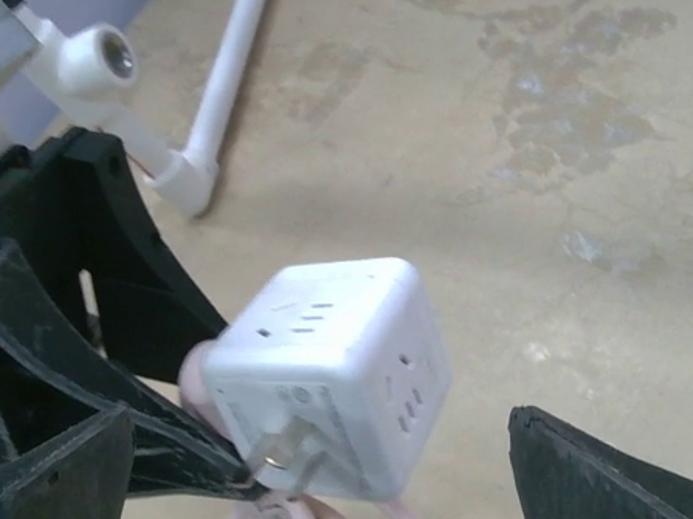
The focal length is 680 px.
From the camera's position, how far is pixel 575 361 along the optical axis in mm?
322

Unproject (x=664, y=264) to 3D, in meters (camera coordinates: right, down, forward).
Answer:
(0.154, 0.003, 0.328)

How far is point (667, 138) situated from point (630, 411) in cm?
15.5

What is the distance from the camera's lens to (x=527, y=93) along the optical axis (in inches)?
16.99

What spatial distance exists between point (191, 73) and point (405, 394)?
52.8cm

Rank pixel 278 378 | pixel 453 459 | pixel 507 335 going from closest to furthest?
pixel 278 378
pixel 453 459
pixel 507 335

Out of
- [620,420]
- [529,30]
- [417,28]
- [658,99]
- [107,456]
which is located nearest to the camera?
[107,456]

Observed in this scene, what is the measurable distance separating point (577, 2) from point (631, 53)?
6.8 centimetres

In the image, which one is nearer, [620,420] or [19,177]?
[19,177]

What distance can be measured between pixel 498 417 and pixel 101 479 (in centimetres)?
23.9

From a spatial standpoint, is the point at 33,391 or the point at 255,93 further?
the point at 255,93

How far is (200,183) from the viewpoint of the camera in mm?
504

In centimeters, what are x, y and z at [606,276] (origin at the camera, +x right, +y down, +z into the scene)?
(13.0, 0.9, 33.9)

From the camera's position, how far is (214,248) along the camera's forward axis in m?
0.493

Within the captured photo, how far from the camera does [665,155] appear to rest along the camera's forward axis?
361mm

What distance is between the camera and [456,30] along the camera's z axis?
1.631ft

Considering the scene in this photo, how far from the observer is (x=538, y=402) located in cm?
31.9

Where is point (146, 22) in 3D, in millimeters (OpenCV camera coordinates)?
(-226, -266, 763)

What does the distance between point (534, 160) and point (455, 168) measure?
50mm

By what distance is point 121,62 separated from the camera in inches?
16.07

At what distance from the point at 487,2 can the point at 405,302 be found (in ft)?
1.202

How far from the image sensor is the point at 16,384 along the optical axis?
0.195 metres
